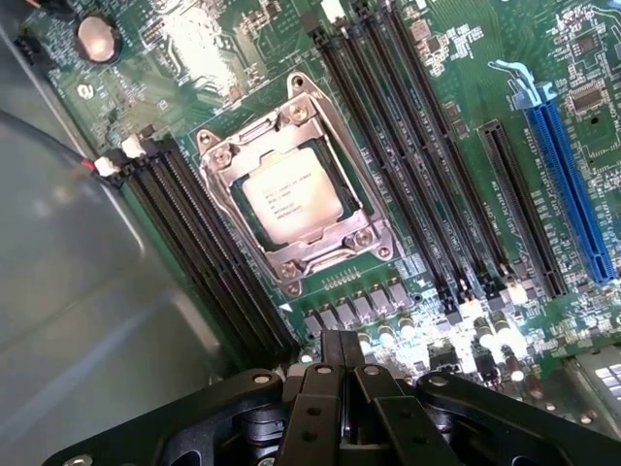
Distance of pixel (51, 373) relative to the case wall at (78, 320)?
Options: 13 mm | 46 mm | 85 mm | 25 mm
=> 25 mm
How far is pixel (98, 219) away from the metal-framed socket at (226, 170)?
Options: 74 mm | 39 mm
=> 74 mm
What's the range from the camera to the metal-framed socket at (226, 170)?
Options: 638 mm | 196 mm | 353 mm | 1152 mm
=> 196 mm
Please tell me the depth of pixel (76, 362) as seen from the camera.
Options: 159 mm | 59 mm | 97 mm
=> 159 mm
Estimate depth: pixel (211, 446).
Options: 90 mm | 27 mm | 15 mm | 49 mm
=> 90 mm
